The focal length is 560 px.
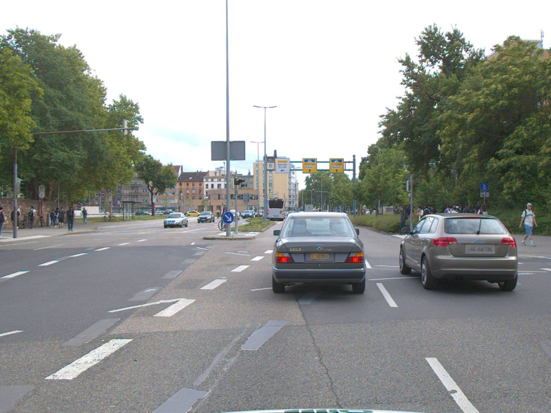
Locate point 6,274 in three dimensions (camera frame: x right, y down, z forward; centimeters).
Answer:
(-653, 157, 1381)

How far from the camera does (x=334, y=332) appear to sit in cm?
687

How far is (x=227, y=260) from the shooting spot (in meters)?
16.1

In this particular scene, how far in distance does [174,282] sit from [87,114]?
151 ft

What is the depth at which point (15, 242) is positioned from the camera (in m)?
28.0

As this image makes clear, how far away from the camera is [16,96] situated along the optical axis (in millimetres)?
30850

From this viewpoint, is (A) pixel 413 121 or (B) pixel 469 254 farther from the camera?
(A) pixel 413 121

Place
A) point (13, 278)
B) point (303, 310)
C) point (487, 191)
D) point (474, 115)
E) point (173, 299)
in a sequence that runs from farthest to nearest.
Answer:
1. point (487, 191)
2. point (474, 115)
3. point (13, 278)
4. point (173, 299)
5. point (303, 310)

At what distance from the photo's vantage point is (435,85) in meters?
53.8

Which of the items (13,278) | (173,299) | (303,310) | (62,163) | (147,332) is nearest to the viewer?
(147,332)

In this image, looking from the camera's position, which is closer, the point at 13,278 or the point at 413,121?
the point at 13,278

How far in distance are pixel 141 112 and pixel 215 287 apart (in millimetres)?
55141

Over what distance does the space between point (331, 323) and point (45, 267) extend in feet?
33.9

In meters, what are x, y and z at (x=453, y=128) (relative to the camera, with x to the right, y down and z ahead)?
(12.58, -5.27, 38.84)

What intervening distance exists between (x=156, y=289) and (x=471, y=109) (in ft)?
116

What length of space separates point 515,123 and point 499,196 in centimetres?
698

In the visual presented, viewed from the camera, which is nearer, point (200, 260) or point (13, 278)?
point (13, 278)

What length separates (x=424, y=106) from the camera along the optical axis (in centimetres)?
5333

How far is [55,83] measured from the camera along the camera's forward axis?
50.0 meters

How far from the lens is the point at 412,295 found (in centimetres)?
984

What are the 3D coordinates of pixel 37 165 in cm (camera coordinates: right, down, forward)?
(-1966, -327, 4679)

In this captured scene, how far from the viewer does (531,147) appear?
37227 millimetres

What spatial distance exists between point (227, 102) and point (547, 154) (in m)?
19.0
